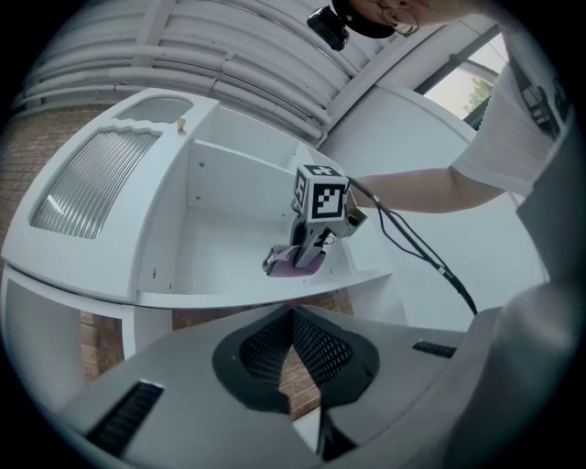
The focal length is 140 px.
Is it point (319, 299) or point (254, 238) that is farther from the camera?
point (319, 299)

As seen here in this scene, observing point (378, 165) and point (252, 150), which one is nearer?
point (252, 150)

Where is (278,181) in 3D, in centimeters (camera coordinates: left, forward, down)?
(4.3, 39.8, -15.8)

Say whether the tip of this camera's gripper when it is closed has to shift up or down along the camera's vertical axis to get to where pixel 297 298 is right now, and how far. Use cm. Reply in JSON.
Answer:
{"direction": "down", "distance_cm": 5.1}

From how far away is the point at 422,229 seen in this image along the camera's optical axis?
23.39 inches

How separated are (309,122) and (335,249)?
1.459 metres

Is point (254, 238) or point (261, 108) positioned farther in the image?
point (261, 108)

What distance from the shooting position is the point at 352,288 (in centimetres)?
61.9

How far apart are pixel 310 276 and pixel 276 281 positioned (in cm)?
11.9

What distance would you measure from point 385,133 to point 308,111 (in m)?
0.644

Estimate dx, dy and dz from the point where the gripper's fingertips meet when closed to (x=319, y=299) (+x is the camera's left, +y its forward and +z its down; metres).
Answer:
(-0.116, 0.507, 0.259)

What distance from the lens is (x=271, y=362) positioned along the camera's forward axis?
0.073 meters

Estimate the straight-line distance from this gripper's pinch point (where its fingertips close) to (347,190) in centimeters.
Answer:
16.3

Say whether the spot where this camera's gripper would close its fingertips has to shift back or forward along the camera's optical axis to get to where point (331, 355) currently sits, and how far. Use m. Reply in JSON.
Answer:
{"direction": "back", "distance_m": 0.051}

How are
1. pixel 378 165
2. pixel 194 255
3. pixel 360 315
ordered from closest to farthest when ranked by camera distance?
1. pixel 194 255
2. pixel 360 315
3. pixel 378 165

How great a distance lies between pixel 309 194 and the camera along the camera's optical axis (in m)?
0.180

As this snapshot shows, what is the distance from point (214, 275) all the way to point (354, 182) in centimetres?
41.9

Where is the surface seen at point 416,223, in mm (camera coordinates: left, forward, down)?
(-688, 624, -64)

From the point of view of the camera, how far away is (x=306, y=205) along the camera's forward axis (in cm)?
19.5

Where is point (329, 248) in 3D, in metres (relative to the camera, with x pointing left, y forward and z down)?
(-0.106, 0.399, 0.042)

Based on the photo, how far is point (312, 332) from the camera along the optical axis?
2.93 inches

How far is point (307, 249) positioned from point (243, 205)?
0.311m

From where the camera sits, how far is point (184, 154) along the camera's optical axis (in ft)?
0.722

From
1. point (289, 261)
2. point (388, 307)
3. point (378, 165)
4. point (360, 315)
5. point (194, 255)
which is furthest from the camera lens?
point (378, 165)

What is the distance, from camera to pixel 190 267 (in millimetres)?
332

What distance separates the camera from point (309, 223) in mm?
242

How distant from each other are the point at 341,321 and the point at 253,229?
0.474m
